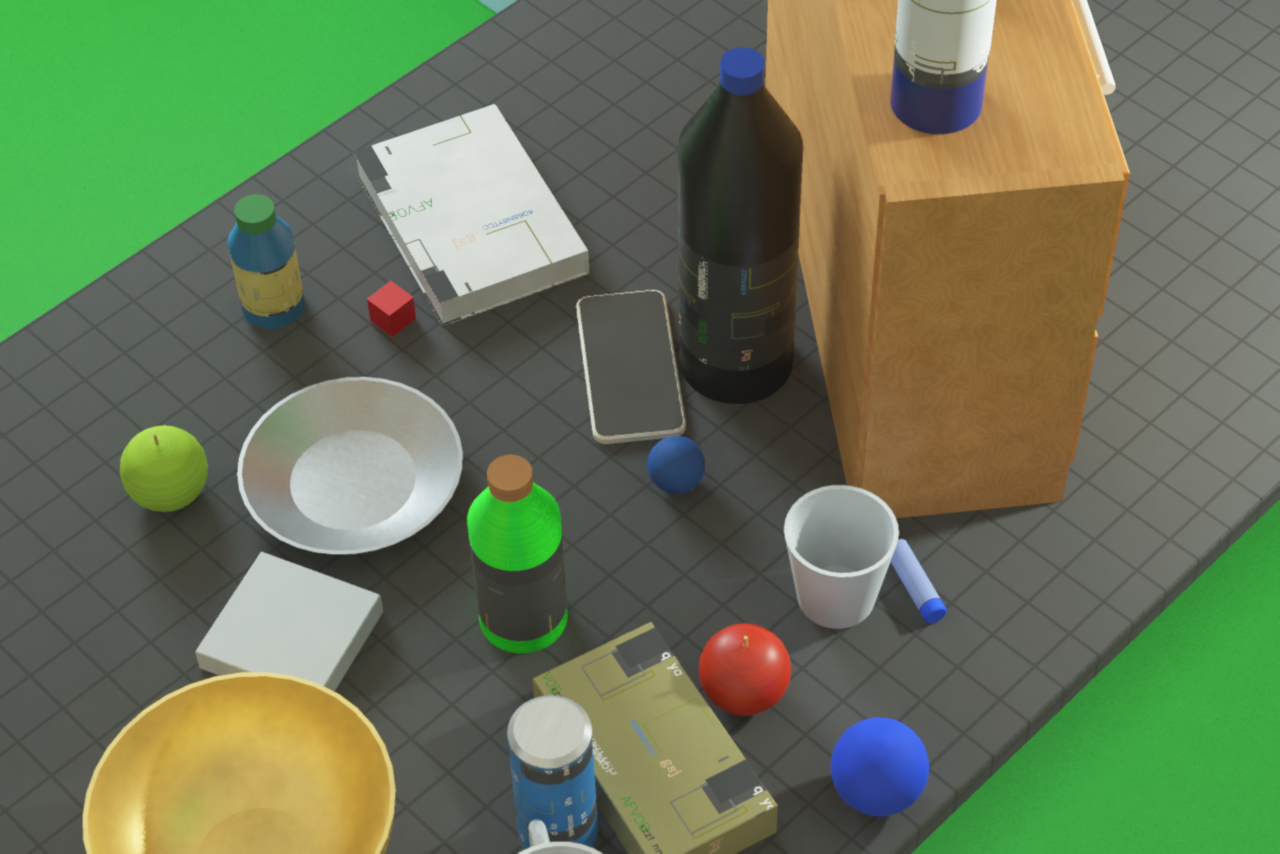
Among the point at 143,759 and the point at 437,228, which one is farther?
the point at 437,228

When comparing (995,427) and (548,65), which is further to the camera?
(548,65)

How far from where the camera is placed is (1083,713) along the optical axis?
271.2cm

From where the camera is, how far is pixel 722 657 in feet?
5.468

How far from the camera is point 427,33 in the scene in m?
3.427

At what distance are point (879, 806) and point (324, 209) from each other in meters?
0.719

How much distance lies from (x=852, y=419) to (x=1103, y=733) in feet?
3.460

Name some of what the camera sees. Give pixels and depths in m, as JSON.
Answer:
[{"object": "ball", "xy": [676, 465], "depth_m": 1.792}, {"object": "can", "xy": [553, 770], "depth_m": 1.530}]

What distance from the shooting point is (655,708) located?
1.663 m

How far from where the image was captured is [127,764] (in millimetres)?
1618

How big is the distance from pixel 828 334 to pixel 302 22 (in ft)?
5.857

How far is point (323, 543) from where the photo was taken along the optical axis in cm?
177.9

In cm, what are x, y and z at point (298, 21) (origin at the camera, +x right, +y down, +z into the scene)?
(-47.9, -56.9, 344.7)

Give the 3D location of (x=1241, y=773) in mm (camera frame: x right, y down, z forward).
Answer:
(652, 376, 2661)

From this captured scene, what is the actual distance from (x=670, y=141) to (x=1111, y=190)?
1.890 ft

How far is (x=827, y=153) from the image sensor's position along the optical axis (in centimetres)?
175.8

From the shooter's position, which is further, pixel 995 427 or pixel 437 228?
pixel 437 228

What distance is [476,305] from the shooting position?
1934 millimetres
